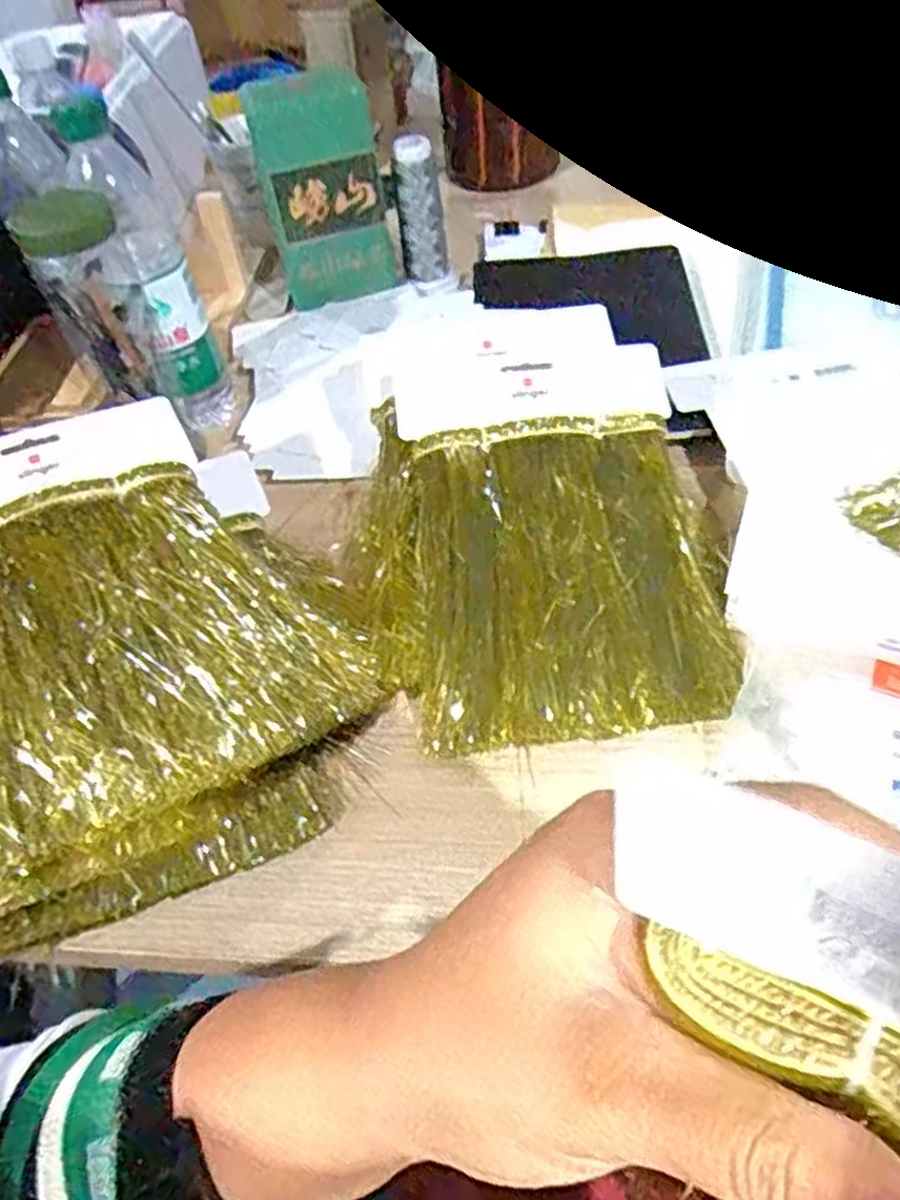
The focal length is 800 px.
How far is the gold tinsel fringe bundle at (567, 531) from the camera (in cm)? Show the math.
Edge pixels: (542, 311), (542, 745)
Real span ≈ 24.7 cm
Apparent span = 745 - 311 = 434 px
Depth = focal length * real span / apparent span = 800 * 24.7 / 434 = 45.5 cm
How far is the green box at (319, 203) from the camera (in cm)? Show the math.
Edge pixels: (299, 72), (350, 300)
Real span ≈ 19.3 cm
Apparent span = sqrt((350 - 299)^2 + (300 - 72)^2) = 234 px
Depth = focal length * real span / apparent span = 800 * 19.3 / 234 = 66.0 cm
